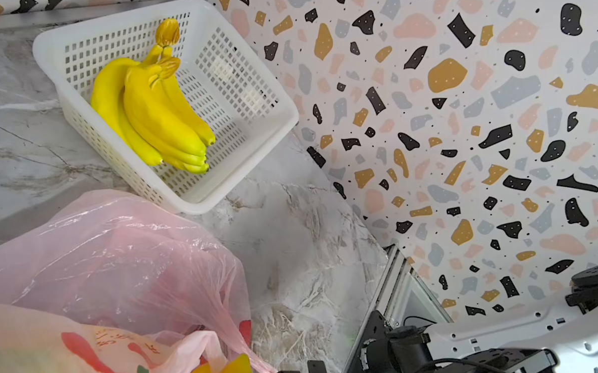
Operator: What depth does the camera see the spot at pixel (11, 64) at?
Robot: I'd say 45.2 centimeters.
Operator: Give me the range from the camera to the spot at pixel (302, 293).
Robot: I'd say 59.4 centimeters.
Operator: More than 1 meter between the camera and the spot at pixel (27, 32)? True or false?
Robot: False.
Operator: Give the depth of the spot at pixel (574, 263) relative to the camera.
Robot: 71.6 centimeters or so.
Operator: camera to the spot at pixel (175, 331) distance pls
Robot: It's 40.5 centimeters away.
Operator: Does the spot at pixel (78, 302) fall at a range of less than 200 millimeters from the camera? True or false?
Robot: False.
